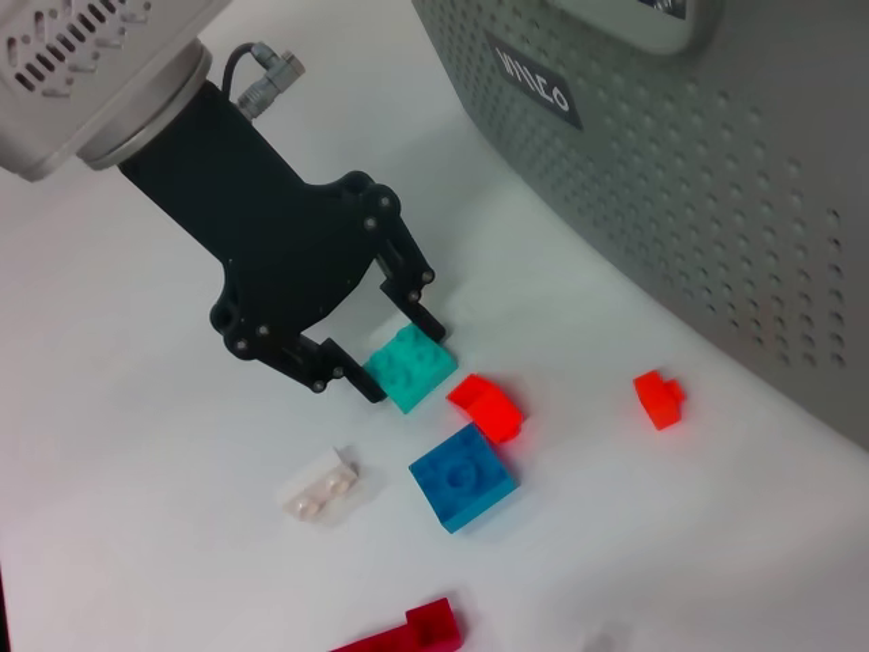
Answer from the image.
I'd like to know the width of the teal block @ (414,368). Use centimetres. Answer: roughly 3 centimetres
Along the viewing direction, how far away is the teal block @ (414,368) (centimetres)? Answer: roughly 36 centimetres
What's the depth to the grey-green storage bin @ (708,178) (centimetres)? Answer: roughly 23 centimetres
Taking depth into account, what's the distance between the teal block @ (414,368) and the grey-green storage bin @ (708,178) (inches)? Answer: roughly 7 inches
